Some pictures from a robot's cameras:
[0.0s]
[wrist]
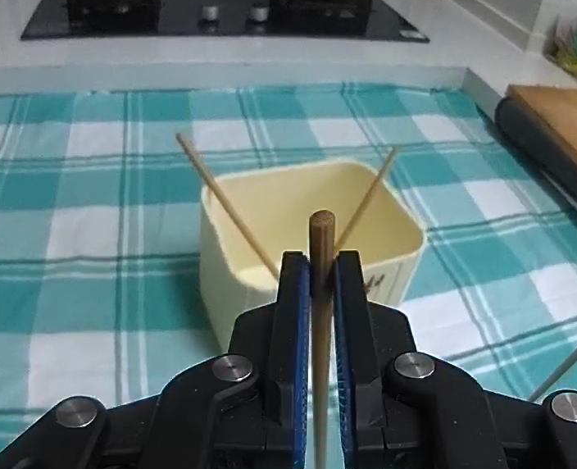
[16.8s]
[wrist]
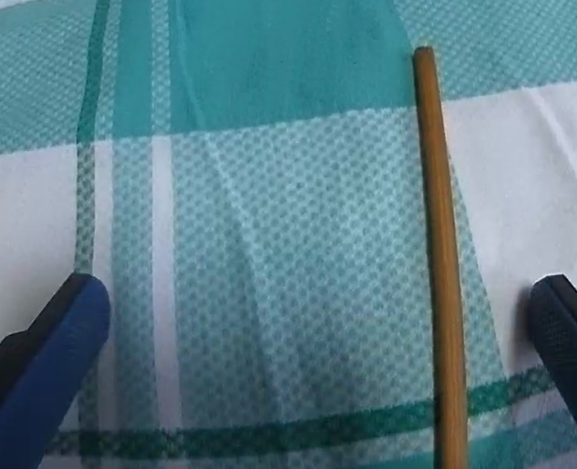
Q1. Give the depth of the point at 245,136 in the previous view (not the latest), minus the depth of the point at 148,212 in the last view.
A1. 0.551 metres

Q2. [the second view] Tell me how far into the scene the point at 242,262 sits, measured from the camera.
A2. 0.116 metres

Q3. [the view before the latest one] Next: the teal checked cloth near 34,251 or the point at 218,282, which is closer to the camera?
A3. the point at 218,282

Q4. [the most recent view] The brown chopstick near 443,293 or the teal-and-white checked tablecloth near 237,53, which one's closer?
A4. the brown chopstick

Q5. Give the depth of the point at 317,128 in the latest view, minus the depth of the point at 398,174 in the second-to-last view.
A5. -0.527 metres

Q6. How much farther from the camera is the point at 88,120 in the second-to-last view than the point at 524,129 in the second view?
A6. 0.523 metres

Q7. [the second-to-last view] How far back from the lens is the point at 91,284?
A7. 0.461 metres

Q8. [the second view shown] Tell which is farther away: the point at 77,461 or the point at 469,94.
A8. the point at 469,94

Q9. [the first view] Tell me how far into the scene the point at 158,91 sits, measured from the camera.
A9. 0.720 metres

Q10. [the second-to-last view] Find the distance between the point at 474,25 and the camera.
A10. 1.018 metres

